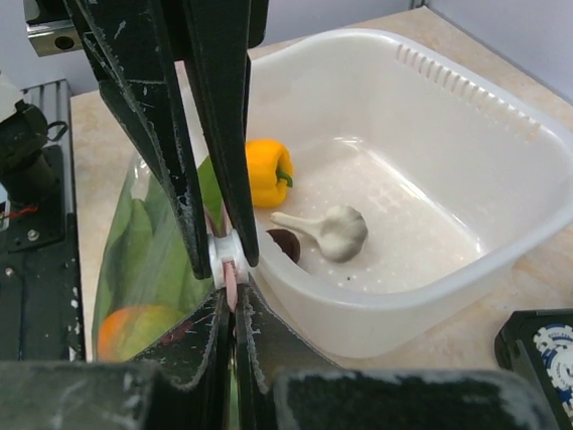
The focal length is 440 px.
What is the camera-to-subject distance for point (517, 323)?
0.377m

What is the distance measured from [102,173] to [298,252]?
0.325 m

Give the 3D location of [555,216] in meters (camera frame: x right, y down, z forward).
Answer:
(0.195, 0.001, 0.334)

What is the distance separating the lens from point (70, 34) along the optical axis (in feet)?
0.449

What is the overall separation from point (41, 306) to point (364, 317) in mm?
355

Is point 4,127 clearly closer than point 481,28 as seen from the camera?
Yes

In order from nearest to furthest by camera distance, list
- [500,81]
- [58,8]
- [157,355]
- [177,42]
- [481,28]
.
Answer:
1. [157,355]
2. [177,42]
3. [58,8]
4. [500,81]
5. [481,28]

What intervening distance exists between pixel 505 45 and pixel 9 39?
841 millimetres

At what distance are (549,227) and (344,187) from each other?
0.866ft

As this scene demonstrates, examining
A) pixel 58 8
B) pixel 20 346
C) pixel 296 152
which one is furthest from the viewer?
pixel 296 152

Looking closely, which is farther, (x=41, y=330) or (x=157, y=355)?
(x=41, y=330)

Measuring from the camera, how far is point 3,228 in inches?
20.85

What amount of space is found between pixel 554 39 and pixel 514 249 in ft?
1.721

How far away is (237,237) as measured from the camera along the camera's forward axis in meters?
0.119

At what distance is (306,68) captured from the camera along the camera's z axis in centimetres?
53.9

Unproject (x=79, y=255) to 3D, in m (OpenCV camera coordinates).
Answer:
(-0.254, 0.049, 0.510)

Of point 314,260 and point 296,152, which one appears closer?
point 314,260

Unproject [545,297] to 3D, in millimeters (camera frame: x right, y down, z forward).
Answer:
(254, 82, 450)

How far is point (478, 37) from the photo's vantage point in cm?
81.8

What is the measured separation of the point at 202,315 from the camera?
10.2 centimetres

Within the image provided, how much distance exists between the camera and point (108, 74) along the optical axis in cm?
13.5

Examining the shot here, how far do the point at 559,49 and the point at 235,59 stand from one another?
0.745 meters

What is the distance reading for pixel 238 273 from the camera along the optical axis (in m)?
0.117
